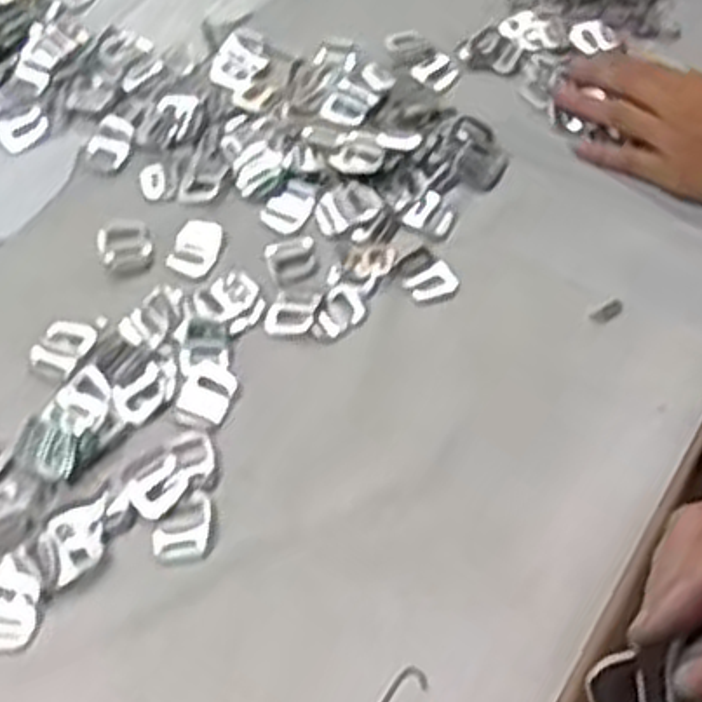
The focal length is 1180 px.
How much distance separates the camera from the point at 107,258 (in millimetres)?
658

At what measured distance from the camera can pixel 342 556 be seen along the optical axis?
0.548m

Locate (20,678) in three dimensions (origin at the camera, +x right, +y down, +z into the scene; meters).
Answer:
(-0.141, 0.139, 0.524)

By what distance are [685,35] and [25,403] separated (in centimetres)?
46.0

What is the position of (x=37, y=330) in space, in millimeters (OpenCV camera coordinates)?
(-163, -12, 630)

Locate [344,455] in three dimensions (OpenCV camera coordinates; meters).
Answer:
(-0.003, 0.050, 0.574)

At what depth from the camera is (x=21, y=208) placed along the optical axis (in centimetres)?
68.3

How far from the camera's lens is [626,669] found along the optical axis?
30.5cm

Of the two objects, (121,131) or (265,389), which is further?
(121,131)

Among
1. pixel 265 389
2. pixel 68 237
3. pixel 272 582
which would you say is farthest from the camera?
pixel 68 237

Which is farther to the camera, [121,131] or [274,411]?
[121,131]

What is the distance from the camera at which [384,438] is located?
1.892 feet

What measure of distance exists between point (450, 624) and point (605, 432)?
12.6 centimetres

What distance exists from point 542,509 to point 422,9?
14.38 inches

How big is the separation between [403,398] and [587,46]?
28.7cm

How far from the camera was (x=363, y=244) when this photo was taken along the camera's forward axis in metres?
0.647

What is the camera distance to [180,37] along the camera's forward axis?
29.93 inches

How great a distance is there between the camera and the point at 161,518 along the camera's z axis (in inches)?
22.08

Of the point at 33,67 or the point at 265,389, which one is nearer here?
the point at 265,389

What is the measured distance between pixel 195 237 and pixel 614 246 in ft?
0.764

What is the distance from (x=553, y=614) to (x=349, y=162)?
0.284 metres

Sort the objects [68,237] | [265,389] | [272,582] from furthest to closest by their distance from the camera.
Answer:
[68,237]
[265,389]
[272,582]

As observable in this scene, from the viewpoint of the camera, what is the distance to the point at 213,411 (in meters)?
0.594
